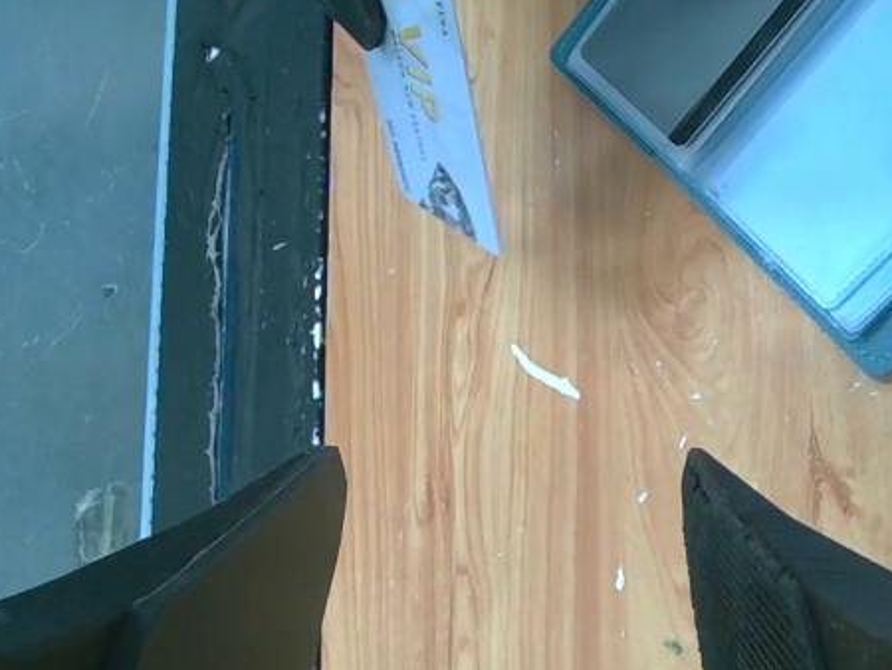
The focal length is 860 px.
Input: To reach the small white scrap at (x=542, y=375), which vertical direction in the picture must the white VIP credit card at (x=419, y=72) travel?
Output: Down.
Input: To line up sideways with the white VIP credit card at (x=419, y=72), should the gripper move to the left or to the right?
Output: Left.
